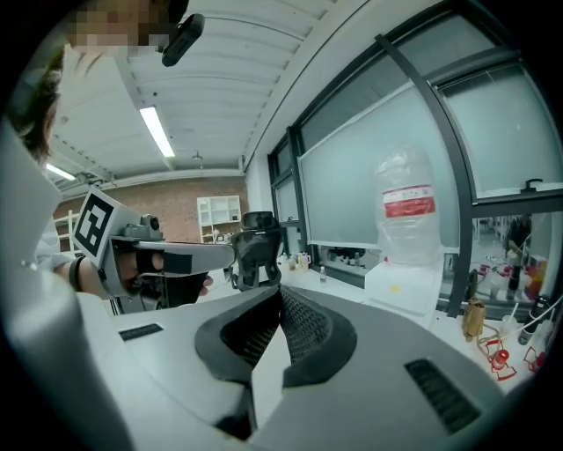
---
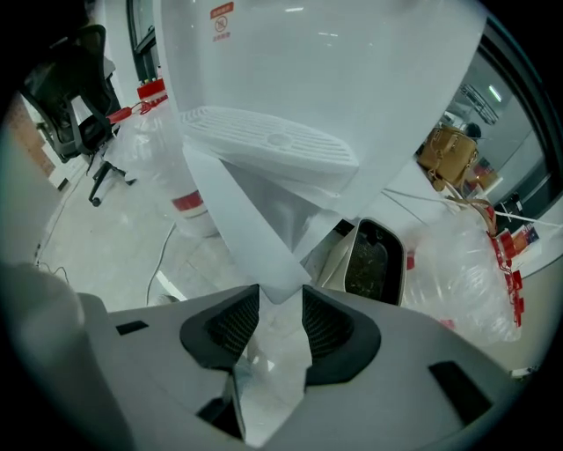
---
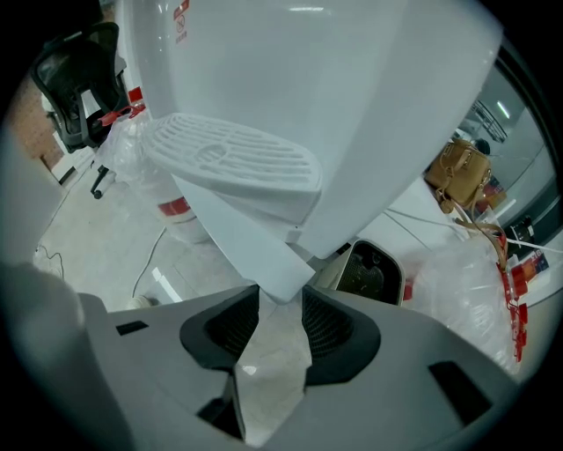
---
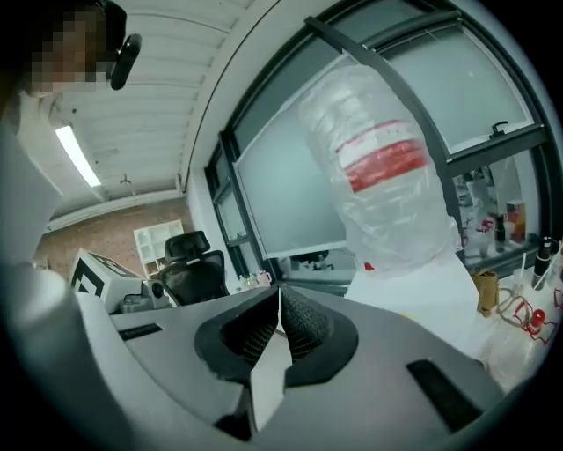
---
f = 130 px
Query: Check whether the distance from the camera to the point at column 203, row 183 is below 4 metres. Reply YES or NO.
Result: YES
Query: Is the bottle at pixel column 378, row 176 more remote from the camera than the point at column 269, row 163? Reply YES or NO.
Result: NO
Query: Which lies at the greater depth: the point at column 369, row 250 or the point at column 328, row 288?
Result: The point at column 328, row 288 is deeper.
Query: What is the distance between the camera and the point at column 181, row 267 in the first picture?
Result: The camera is 0.10 metres from the point at column 181, row 267 in the first picture.
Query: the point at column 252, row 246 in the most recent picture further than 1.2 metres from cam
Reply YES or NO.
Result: YES
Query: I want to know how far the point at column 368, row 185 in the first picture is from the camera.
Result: 1.01 metres from the camera.
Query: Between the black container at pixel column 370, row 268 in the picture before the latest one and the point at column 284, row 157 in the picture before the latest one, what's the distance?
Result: I get 0.44 metres.
